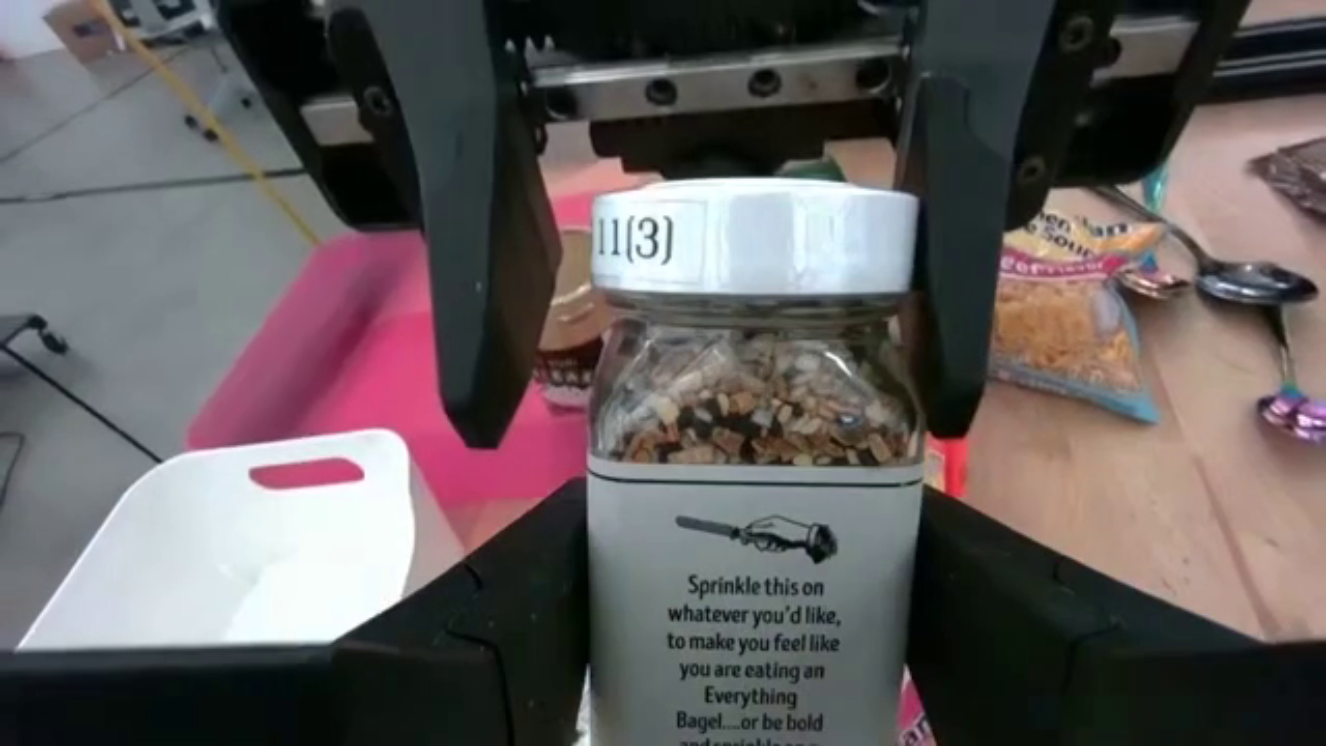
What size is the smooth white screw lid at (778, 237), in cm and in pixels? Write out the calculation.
True size ≈ 4.0 cm
Opposite edges: (594, 231), (915, 242)
Size in the image = √((915 - 594)² + (242 - 231)²) = 321 px
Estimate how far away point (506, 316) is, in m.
0.098
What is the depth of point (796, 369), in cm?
7.9
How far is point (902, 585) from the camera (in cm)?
8.2
